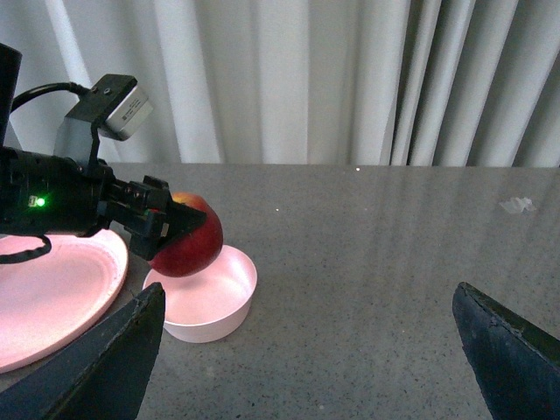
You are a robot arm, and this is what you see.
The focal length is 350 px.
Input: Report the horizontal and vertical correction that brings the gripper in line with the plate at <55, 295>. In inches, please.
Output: left: 11.0 inches, down: 8.8 inches
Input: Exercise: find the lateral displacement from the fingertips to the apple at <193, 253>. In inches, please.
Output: left: 3.5 inches
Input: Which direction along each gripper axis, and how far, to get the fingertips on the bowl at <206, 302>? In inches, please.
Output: left: 3.7 inches, down: 8.9 inches, forward: 8.9 inches
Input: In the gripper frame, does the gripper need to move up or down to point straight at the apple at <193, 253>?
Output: down
